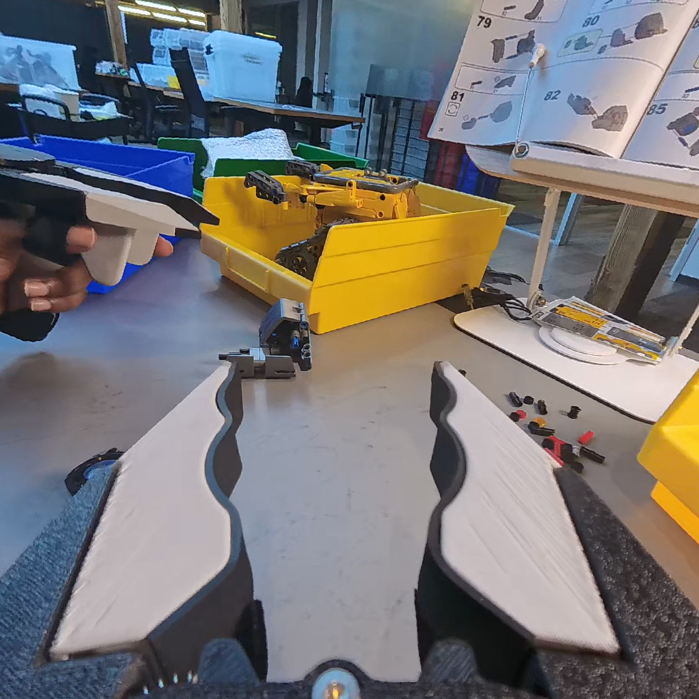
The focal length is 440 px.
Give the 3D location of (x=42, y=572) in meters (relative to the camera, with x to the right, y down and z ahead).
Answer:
(-0.048, 0.035, 0.064)

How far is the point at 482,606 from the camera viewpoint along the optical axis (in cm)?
6.1

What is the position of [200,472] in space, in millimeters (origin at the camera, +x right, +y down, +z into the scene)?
(-30, 25, 86)

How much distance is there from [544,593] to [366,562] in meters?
0.163

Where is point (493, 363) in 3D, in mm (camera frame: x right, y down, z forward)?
(132, 16, 414)

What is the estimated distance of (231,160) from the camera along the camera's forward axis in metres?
0.653

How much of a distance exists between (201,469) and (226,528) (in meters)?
0.017

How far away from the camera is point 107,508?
3.02 inches

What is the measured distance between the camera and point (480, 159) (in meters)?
0.444

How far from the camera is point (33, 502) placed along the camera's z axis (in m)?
0.219

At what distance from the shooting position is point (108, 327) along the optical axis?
0.398 metres

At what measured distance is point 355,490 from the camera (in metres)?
0.252

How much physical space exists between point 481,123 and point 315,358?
26.8 centimetres

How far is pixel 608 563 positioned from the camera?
68 mm

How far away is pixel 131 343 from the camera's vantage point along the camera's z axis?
37.8cm

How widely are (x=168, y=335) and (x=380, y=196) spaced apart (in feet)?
0.807
